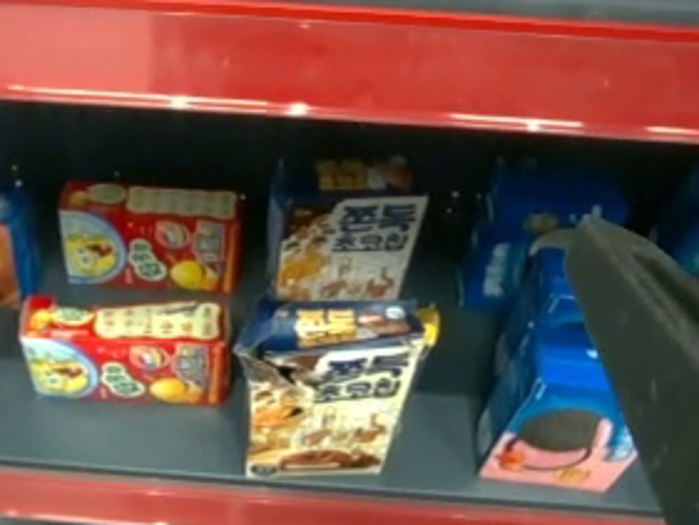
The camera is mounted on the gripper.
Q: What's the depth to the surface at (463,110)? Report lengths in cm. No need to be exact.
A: 29 centimetres.
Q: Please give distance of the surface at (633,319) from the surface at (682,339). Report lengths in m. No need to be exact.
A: 0.01 metres.
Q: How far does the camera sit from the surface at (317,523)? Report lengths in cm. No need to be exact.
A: 58 centimetres.
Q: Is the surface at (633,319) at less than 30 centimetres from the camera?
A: Yes.
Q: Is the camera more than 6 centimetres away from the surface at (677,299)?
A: Yes.
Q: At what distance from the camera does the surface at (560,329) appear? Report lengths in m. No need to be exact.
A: 0.57 metres.
